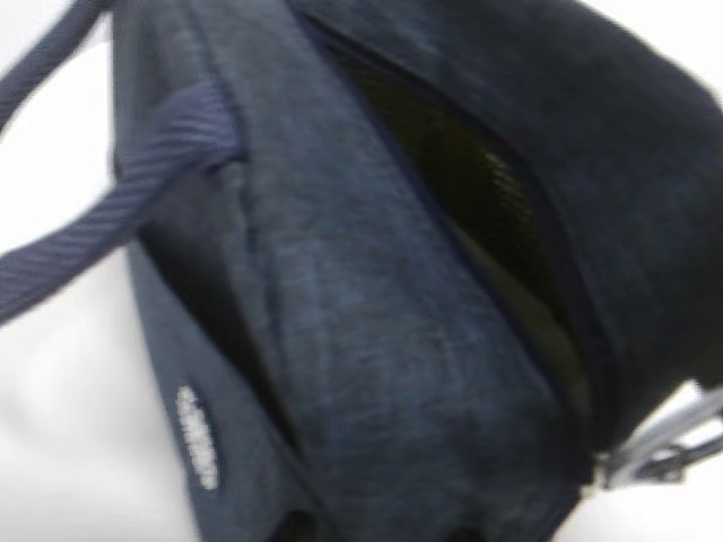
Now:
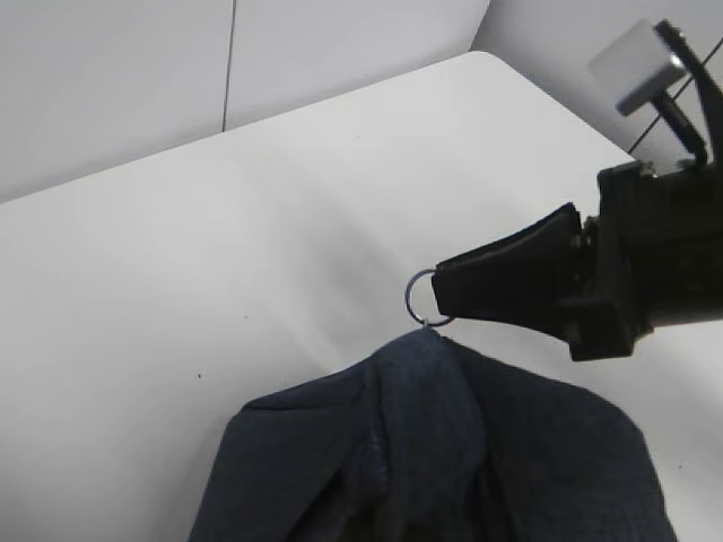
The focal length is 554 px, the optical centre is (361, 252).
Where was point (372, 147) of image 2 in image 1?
out of view
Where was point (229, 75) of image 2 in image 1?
out of view
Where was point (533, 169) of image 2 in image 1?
out of view
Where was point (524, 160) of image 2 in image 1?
out of view
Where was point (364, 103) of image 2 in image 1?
out of view
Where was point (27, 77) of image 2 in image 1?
out of view
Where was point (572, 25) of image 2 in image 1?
out of view
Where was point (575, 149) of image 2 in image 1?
out of view
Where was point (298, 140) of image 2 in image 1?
out of view
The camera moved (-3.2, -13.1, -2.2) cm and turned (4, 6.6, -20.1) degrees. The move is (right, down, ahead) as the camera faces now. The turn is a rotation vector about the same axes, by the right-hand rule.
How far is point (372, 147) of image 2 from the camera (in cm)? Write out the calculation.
Same point in image 1: out of view, so can't triangulate
Estimated depth ~ 51.5 cm
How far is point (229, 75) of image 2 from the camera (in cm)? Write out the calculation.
Same point in image 1: out of view, so can't triangulate
Estimated depth ~ 48.1 cm
